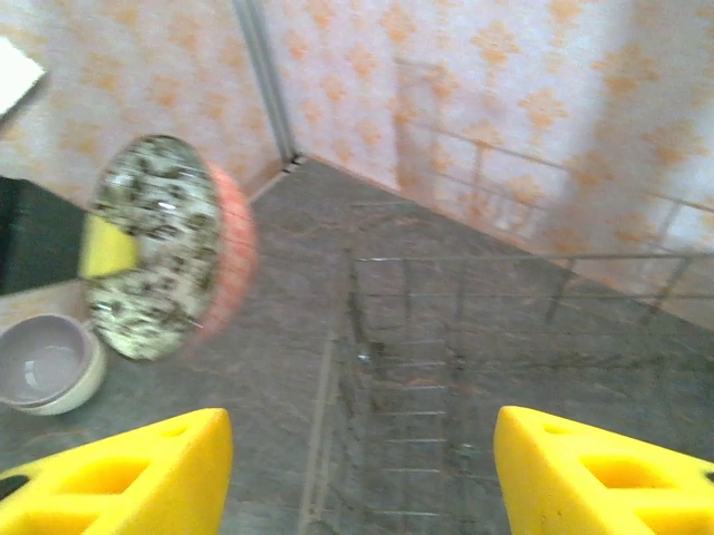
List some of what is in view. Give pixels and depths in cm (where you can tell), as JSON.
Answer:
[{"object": "held bowl", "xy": [156, 251], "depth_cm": 27.0}, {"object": "wire rack", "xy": [446, 334]}]

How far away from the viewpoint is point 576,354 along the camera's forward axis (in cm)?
54.6

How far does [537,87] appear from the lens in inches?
19.96

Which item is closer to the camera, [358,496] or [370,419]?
[358,496]

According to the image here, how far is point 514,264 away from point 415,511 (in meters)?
0.367

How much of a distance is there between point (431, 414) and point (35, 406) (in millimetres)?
480

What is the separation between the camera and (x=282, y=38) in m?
0.735

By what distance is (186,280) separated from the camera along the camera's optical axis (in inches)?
10.53

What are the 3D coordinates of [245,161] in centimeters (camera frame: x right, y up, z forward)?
(-23.0, 20.5, 86.7)

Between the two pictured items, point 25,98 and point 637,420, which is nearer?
point 25,98

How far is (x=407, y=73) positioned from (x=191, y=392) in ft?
1.739

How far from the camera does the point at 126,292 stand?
25.6 centimetres

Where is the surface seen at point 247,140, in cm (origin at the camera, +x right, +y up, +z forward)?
(-22.3, 24.0, 84.8)

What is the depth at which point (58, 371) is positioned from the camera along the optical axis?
594 mm

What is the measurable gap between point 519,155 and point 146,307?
499 mm

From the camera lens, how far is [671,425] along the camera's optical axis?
0.479 m

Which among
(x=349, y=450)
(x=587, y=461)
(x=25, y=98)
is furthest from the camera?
(x=349, y=450)

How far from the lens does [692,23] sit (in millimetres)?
382
